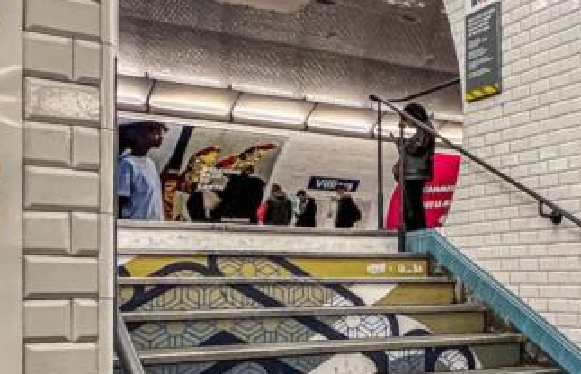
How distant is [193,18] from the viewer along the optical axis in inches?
350

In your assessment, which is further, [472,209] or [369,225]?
[369,225]

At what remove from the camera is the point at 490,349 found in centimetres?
392

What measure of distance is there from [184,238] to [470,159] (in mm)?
1843

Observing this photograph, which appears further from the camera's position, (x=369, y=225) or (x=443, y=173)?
(x=369, y=225)

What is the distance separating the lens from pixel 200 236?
15.9 ft

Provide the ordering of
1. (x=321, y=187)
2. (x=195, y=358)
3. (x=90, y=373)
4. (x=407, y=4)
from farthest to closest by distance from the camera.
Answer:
(x=321, y=187), (x=407, y=4), (x=195, y=358), (x=90, y=373)

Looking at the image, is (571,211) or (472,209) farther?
(472,209)

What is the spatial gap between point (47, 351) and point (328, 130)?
33.7 ft

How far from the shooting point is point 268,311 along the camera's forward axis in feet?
12.6

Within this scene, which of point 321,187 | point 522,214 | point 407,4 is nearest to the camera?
point 522,214

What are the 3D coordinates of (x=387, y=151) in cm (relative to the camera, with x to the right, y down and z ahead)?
(158, -57, 1212)

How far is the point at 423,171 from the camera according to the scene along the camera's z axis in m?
5.50

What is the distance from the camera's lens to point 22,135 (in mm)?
1590

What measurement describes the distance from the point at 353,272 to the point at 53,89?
318 centimetres

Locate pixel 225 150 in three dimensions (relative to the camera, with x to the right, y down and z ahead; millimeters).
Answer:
(-880, -510, 11078)

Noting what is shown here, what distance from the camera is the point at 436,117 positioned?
13005mm

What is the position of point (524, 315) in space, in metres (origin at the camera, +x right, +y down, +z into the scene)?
(1.31, 0.72, 4.04)

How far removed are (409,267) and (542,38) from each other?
5.33ft

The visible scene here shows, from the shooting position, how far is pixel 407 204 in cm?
550

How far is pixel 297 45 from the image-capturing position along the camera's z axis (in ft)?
32.0

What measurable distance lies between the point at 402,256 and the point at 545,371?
1271 millimetres

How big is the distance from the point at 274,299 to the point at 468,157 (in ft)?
4.85
